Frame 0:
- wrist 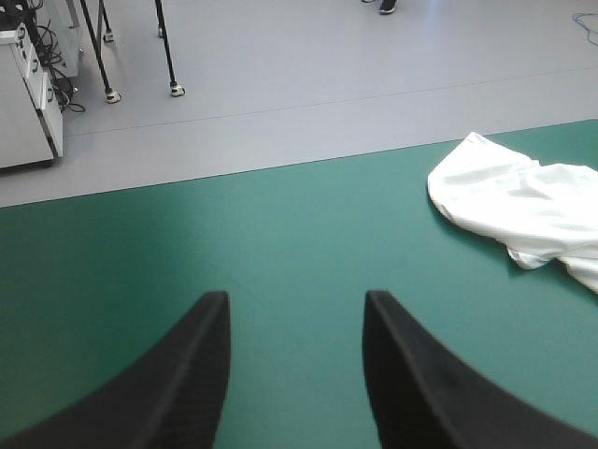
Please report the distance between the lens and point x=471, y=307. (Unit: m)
roughly 0.58 m
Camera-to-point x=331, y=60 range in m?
roughly 2.79 m
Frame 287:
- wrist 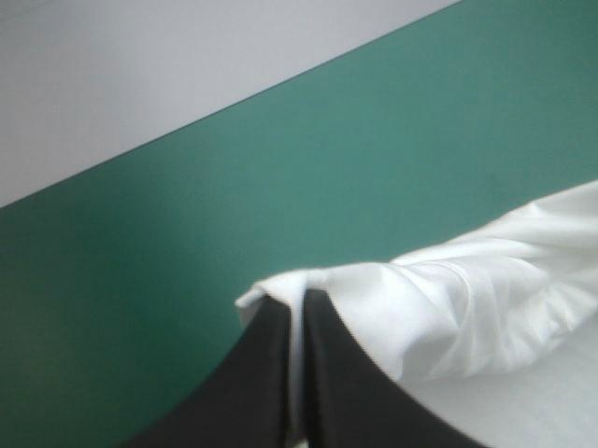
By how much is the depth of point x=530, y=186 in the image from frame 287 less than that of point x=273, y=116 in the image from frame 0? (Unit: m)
1.78 m
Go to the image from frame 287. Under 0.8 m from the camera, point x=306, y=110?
yes
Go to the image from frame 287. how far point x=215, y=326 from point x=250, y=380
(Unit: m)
roughly 0.40 m
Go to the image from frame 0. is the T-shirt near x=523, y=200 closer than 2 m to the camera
yes
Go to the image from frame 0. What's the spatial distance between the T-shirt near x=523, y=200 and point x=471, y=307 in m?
roughly 0.23 m
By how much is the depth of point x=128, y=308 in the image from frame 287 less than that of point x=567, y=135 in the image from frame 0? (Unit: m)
0.41 m
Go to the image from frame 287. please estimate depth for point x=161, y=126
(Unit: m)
roughly 0.58 m
